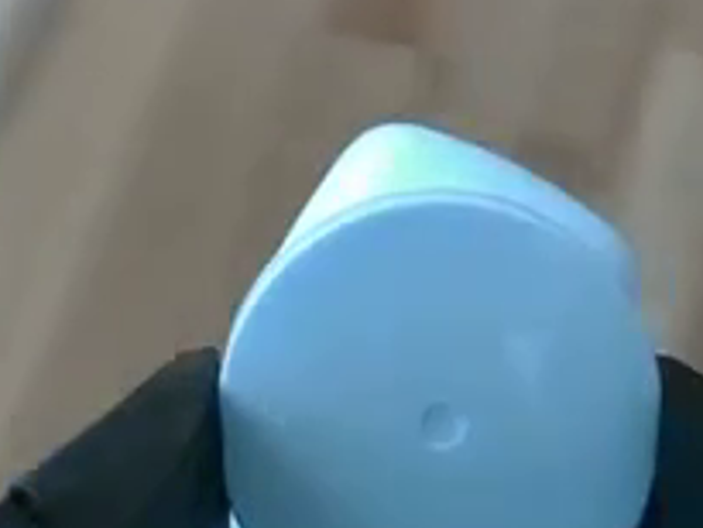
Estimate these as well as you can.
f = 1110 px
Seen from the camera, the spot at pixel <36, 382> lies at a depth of 0.372 m.
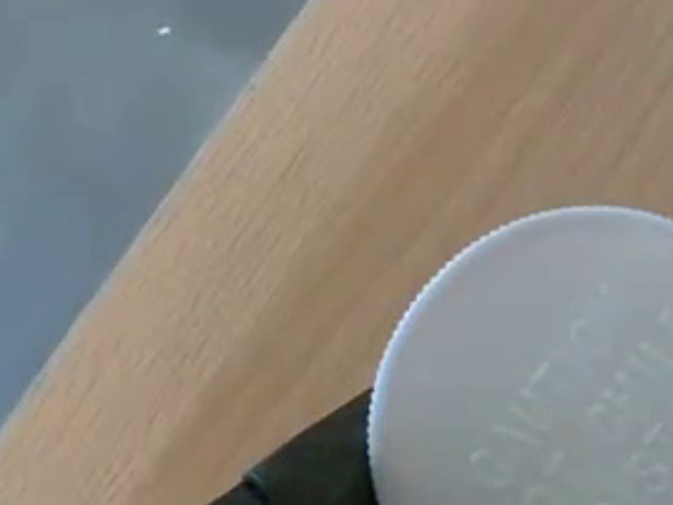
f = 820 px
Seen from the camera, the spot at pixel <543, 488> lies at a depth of 0.074 m.
